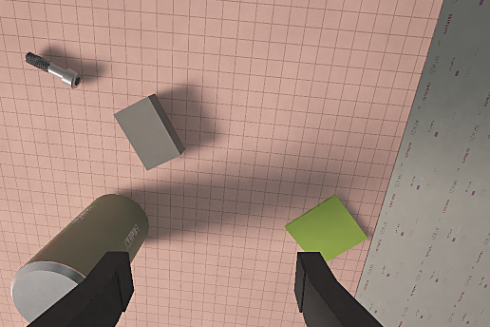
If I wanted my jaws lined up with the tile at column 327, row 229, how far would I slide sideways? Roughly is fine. right: 104 mm
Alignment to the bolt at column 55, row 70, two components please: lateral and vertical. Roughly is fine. left: 142 mm, then up: 83 mm
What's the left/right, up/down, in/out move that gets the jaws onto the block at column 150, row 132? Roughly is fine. left: 63 mm, then up: 33 mm, then forward: 150 mm
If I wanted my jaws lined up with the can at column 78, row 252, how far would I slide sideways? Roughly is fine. left: 103 mm
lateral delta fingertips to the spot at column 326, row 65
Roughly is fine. right: 86 mm
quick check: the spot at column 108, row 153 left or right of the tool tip left
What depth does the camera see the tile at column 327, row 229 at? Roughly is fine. 321 mm
